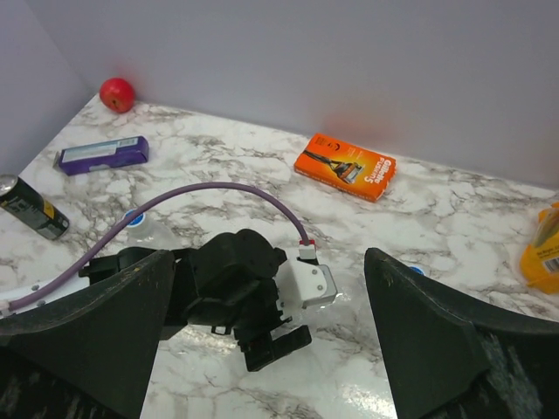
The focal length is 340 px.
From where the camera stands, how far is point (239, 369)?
516 millimetres

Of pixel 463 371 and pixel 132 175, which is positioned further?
pixel 132 175

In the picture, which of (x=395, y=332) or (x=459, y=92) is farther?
(x=459, y=92)

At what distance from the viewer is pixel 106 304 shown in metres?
0.092

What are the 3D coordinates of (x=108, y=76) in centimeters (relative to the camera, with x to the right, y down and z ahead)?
(-44.0, -34.3, 86.3)

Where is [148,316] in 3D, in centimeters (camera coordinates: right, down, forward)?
(-4.7, 3.7, 12.0)

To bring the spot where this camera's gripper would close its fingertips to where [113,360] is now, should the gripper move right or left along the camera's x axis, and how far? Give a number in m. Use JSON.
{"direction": "left", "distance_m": 0.041}

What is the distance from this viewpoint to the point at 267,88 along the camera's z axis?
0.696 metres

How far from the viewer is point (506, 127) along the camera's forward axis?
0.565m

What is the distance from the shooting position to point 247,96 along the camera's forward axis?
73.5 cm

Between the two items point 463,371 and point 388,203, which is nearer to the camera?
point 463,371

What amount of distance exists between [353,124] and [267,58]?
0.209 meters

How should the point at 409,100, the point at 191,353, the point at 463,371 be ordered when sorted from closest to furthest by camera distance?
1. the point at 463,371
2. the point at 191,353
3. the point at 409,100

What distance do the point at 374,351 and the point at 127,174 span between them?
611 millimetres

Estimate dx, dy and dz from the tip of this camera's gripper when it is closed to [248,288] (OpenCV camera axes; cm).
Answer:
(-2.6, 5.4, 17.6)

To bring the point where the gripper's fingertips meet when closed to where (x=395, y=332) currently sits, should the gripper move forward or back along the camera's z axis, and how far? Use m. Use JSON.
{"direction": "back", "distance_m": 0.039}

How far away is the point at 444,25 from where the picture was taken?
473 mm

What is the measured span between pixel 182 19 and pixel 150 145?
288 millimetres

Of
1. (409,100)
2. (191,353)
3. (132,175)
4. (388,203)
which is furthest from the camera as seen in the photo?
(132,175)

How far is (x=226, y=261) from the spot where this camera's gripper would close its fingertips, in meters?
0.163

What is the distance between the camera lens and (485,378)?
62 millimetres

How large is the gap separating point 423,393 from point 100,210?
746 mm

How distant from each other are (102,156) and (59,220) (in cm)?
16.2

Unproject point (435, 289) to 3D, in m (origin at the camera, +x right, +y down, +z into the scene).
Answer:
(0.043, 0.022, 0.095)

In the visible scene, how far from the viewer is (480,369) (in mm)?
62

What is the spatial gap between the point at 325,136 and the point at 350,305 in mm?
353

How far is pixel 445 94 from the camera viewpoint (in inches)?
21.99
